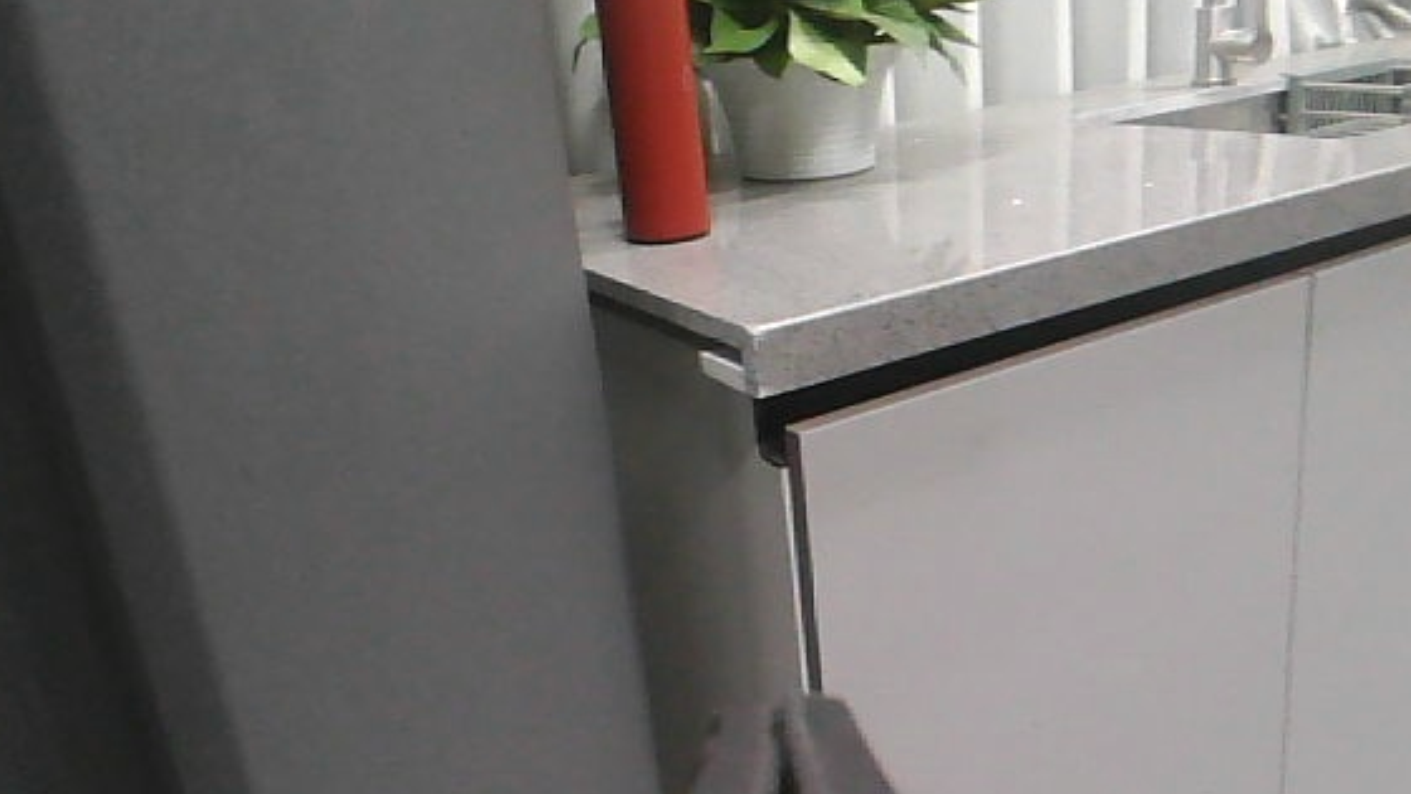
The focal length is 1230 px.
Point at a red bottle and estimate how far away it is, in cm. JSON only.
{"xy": [651, 71], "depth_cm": 90.8}
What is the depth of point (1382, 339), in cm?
110.4
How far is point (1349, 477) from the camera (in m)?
1.14
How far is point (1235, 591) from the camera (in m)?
1.09
